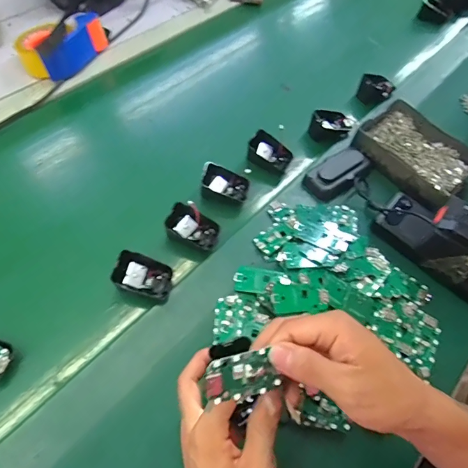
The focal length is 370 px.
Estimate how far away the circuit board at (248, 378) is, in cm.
27.1
